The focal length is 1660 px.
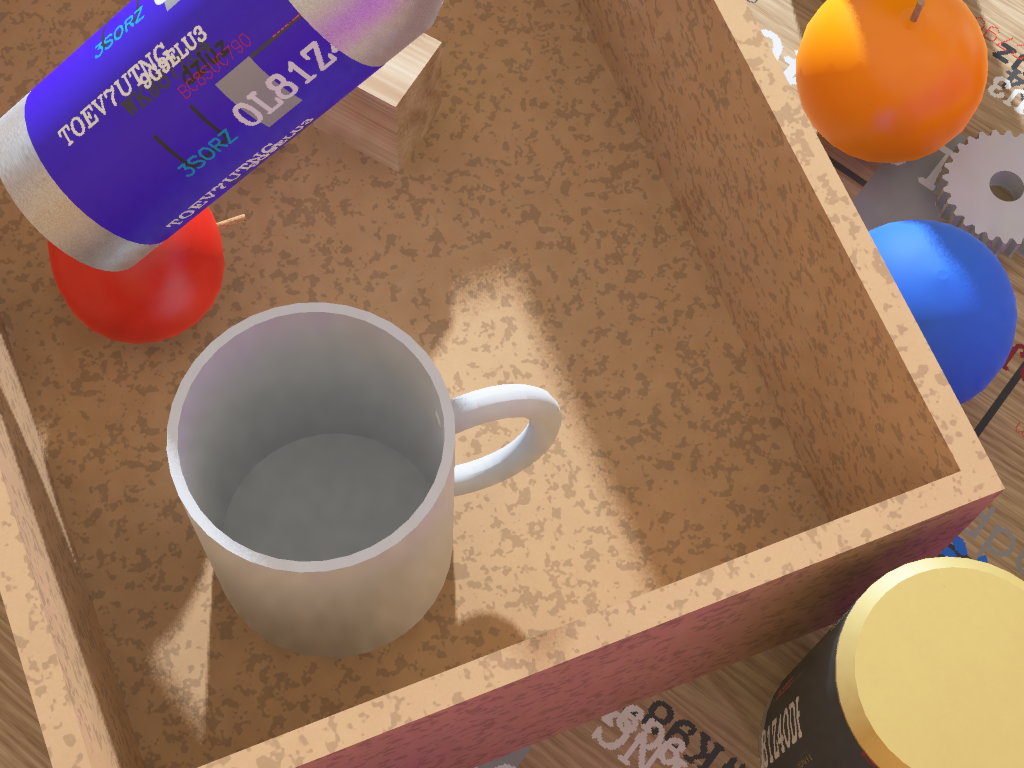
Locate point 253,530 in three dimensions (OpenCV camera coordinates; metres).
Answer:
(-0.087, 0.049, 0.556)

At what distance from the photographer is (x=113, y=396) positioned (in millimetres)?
576

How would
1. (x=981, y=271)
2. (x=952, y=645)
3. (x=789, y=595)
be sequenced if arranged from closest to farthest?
(x=952, y=645)
(x=789, y=595)
(x=981, y=271)

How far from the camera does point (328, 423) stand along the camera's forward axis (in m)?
0.561

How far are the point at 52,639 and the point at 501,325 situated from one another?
0.719 ft

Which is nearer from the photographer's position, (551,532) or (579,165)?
(551,532)

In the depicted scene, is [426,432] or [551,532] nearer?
[426,432]

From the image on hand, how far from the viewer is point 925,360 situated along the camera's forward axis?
0.465 m

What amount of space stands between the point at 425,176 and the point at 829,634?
24.3 cm

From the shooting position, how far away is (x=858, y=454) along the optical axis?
0.523m

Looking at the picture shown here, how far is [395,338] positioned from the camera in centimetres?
47.5

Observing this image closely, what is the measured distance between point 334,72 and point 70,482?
188 mm

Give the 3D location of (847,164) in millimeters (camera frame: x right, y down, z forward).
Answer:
(127, -83, 626)

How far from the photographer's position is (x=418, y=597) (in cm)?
52.3

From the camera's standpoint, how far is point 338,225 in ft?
1.983

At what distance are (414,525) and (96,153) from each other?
0.140 metres

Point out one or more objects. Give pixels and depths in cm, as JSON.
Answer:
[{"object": "mug", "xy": [333, 471], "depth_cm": 56.5}]

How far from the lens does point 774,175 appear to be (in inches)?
20.07
